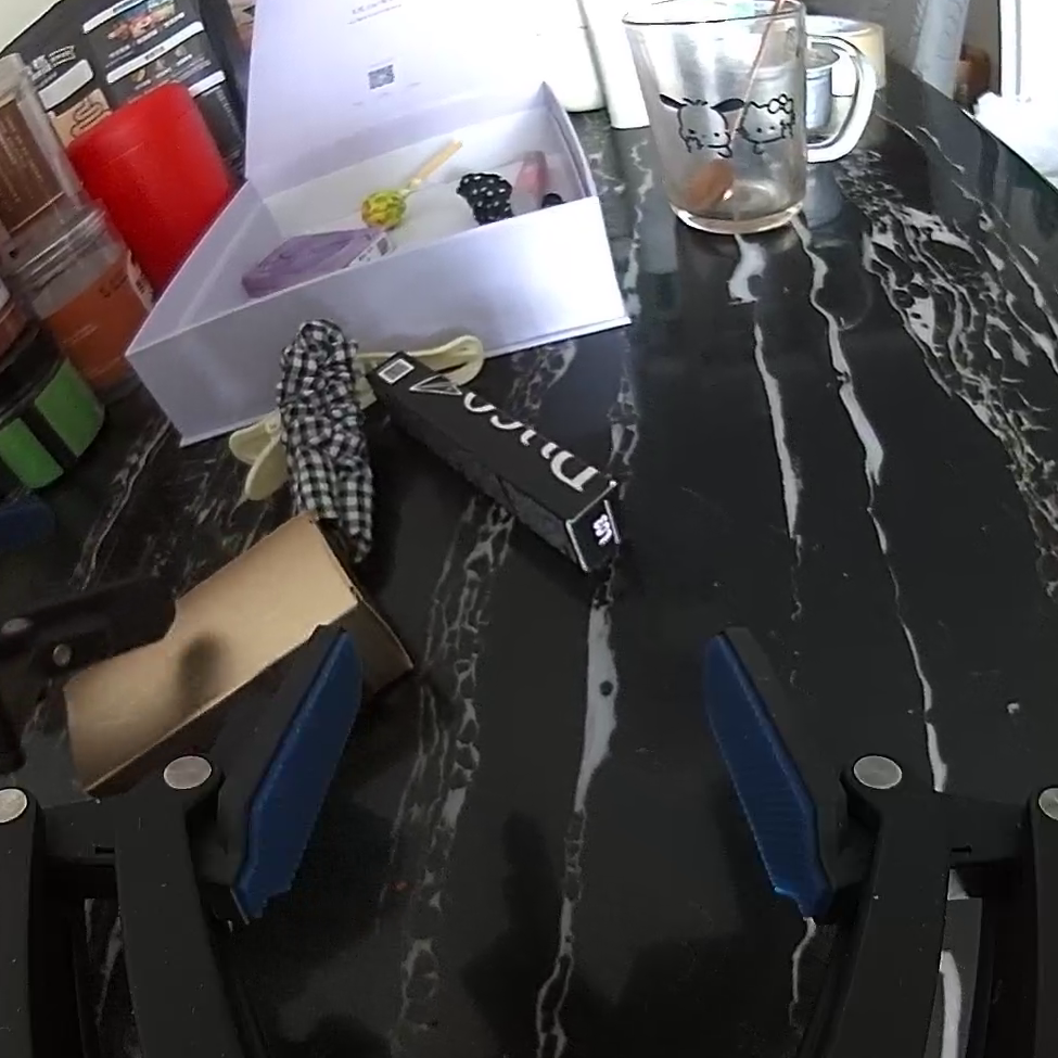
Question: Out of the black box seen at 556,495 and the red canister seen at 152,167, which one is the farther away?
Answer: red canister

